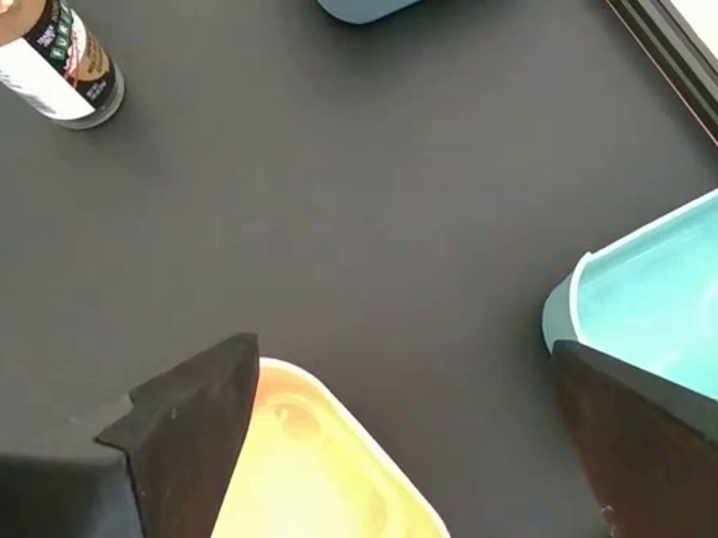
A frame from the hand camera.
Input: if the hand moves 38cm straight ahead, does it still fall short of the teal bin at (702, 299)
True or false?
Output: false
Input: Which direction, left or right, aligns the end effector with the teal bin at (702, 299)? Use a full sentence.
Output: To center on the teal bin at (702, 299), the arm must translate right.
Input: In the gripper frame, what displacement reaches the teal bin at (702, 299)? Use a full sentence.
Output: The fingertips will meet the teal bin at (702, 299) after a gripper-frame move of 20.5cm right, 6.9cm down and 18.5cm forward.
